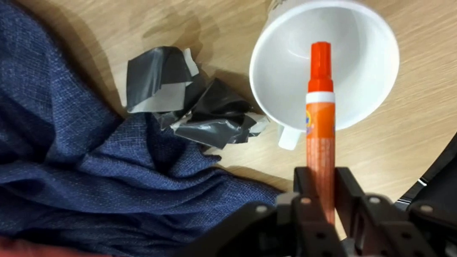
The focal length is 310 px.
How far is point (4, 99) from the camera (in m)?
0.314
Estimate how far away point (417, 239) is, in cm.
9.6
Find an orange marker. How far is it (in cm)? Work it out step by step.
Location: (320, 123)
Opposite edges: (306, 133), (334, 133)
Apparent size = 334 - 306 = 28 px
Real size: about 1.5 cm
Distance from the camera = focal length * real size / apparent size = 310 * 1.5 / 28 = 16.6 cm
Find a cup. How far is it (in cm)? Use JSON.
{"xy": [372, 84], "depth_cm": 21.9}
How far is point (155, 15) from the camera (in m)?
0.261
